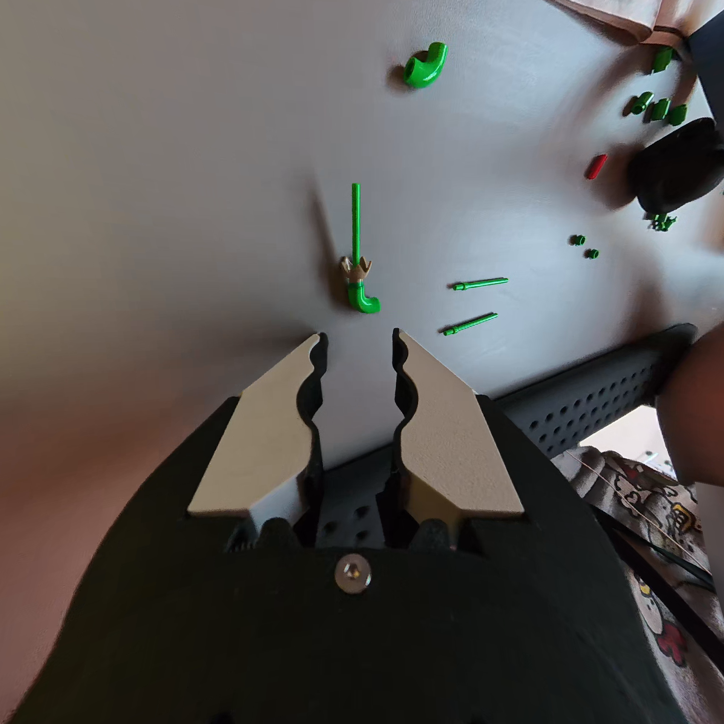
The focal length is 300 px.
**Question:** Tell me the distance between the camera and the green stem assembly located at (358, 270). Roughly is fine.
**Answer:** around 14 cm

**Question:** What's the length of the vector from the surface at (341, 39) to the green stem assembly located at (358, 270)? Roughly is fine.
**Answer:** around 8 cm

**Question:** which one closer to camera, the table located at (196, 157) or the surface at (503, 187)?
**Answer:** the table located at (196, 157)

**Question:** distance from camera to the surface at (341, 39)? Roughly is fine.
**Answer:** around 11 cm

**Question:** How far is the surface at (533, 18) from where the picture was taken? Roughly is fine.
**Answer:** around 14 cm

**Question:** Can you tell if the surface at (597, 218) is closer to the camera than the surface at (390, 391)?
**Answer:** no

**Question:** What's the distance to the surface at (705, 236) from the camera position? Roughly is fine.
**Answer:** around 34 cm

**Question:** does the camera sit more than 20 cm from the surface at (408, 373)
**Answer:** no

